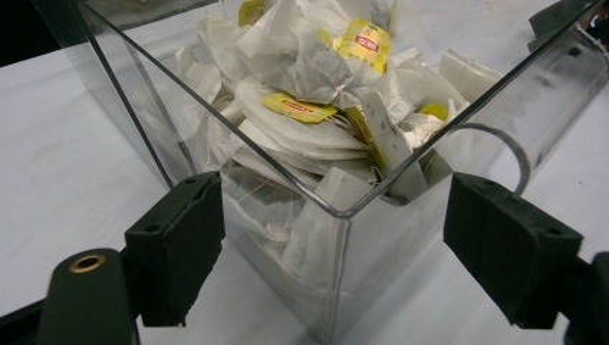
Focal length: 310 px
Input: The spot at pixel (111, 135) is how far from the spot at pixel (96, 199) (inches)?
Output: 2.6in
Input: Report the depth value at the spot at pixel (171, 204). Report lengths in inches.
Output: 3.0in
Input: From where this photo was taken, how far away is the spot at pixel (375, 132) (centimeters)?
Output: 10.4cm
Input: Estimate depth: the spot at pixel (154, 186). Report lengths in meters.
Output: 0.196m
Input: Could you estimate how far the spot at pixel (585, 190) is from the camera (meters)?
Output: 0.177m
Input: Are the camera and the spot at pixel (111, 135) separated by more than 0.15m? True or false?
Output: True
